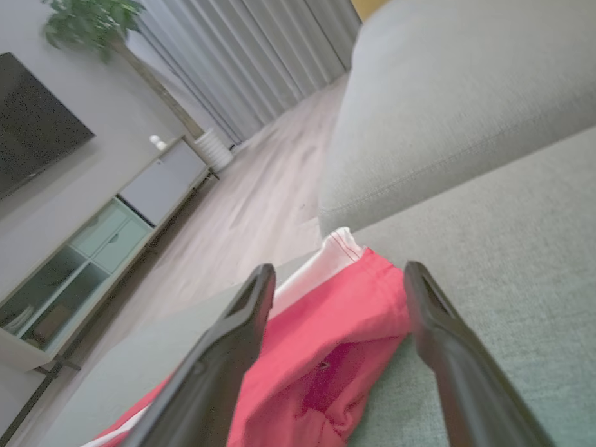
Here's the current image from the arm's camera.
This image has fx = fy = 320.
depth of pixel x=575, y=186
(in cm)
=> Approx. 18.6 cm.
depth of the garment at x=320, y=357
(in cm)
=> Approx. 15.4 cm.
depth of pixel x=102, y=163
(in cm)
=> Approx. 257.0 cm.
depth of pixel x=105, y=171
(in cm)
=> Approx. 255.8 cm.
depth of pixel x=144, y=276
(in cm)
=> Approx. 222.6 cm.
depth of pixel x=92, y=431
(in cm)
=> Approx. 34.7 cm.
